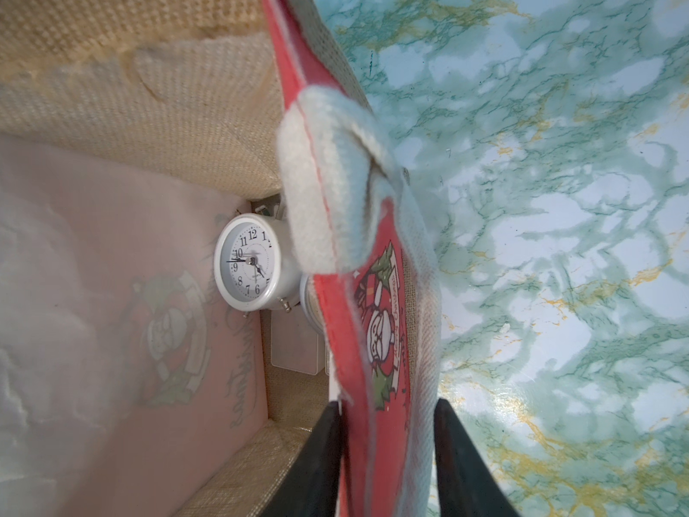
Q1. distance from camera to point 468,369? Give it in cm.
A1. 27.2cm

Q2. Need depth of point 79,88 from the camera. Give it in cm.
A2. 11.1cm

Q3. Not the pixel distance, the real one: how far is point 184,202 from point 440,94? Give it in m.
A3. 0.250m

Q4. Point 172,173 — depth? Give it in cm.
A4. 22.3cm

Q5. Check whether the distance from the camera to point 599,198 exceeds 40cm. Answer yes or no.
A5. no

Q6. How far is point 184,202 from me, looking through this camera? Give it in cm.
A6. 24.6cm

